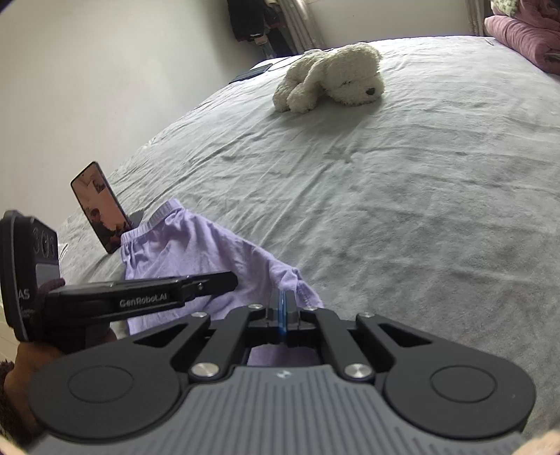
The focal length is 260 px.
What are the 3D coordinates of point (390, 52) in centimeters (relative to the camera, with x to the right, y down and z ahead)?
(39.9, -66.0, 73.0)

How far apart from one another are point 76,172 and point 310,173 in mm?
1660

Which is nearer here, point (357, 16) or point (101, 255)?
point (101, 255)

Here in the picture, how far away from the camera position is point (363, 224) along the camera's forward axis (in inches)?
9.06

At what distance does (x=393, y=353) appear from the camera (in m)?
0.060

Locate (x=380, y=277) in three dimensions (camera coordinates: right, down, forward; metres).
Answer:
(0.075, 0.035, 0.188)

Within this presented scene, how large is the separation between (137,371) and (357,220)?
0.219m

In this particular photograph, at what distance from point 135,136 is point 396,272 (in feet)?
6.165

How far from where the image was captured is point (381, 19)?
1.575m

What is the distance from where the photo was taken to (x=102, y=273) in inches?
14.24

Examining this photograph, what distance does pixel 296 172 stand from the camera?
34.0 centimetres

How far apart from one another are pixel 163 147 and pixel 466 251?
35.78 inches

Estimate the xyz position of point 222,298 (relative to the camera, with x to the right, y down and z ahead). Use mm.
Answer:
(-53, 60, 225)

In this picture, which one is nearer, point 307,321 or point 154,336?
point 154,336

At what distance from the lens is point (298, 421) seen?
4.1 centimetres

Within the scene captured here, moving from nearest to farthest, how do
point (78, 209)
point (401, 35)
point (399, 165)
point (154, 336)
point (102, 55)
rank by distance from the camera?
point (154, 336), point (399, 165), point (78, 209), point (102, 55), point (401, 35)

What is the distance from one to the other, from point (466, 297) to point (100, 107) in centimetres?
194.4

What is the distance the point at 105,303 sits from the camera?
13.0 centimetres

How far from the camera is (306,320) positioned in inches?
3.96

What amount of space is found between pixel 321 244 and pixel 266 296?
0.071 m

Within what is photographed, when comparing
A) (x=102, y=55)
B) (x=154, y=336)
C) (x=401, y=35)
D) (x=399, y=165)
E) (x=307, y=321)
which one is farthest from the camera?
(x=401, y=35)

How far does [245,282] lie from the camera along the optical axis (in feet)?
0.754

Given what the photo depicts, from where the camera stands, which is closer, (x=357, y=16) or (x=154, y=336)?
(x=154, y=336)
